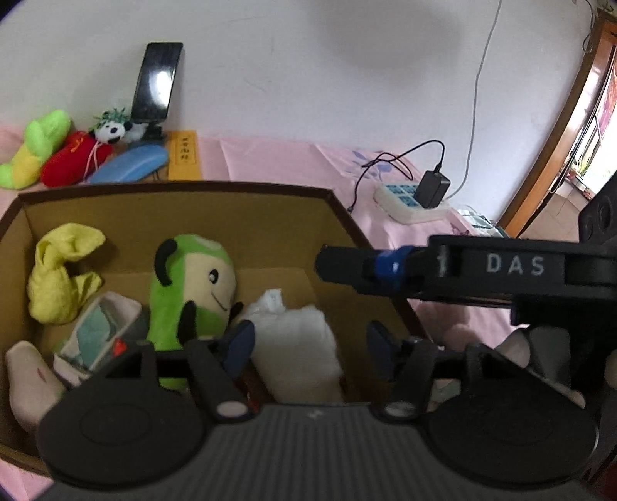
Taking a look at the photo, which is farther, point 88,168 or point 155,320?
point 88,168

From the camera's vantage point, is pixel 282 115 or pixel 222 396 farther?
pixel 282 115

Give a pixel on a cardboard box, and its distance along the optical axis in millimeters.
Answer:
(270, 216), 277 millimeters

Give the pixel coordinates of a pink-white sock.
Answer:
[27,382]

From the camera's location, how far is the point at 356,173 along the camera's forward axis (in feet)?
2.00

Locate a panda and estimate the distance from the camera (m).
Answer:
(112,131), 0.362 m

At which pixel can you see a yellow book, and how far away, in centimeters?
(185, 154), 45.4 centimeters

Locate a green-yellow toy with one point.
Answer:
(35, 150)

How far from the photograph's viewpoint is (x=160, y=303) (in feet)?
0.61

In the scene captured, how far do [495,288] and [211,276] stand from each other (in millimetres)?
192

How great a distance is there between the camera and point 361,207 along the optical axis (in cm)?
50.0

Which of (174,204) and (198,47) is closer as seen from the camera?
(174,204)

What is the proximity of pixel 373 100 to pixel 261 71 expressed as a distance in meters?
0.29

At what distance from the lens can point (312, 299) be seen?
31.5cm

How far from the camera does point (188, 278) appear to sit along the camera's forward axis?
19.8 centimetres

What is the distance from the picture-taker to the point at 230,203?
25.1cm

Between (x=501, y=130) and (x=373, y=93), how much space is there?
0.65 meters

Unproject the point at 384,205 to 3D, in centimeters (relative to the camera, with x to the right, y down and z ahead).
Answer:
(12.1, -9.4, 51.6)

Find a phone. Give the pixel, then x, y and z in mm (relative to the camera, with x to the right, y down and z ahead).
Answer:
(158, 81), at (-287, -313, 385)

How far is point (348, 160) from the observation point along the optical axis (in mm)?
650

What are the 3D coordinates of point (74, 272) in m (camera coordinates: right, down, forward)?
(-0.246, 0.017, 0.210)

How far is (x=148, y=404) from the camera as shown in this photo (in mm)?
54

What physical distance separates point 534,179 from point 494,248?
1622 millimetres
